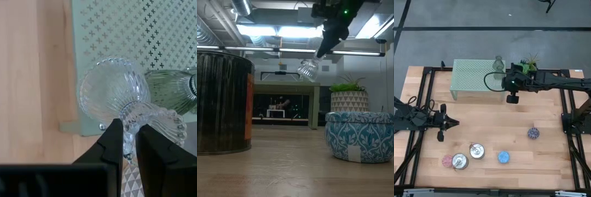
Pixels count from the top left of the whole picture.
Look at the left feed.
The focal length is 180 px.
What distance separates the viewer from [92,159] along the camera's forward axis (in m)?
0.06

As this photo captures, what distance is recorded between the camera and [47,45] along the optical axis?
32.1 centimetres

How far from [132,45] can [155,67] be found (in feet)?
0.14

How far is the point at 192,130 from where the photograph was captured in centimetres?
155.9

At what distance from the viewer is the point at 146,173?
7.9 centimetres

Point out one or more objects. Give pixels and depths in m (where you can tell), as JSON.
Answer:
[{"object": "olive-green holder", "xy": [186, 90], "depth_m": 0.176}, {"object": "clear glass holder", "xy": [115, 98]}]

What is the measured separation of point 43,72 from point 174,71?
8.37 inches

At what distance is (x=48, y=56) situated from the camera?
0.32 metres

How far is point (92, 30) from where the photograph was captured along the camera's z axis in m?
0.20

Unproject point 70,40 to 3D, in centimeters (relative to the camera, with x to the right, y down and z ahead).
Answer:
(-5.1, -11.0, 33.9)

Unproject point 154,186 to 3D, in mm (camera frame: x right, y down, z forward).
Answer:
(22, 35, 69)

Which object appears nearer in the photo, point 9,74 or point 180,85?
point 180,85

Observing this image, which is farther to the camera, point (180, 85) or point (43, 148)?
point (43, 148)

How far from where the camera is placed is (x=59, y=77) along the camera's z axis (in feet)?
1.05

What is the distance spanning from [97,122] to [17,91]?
16.8 centimetres

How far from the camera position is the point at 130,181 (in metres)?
0.31

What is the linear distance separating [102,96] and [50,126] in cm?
16.5

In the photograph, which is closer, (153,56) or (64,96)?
(153,56)
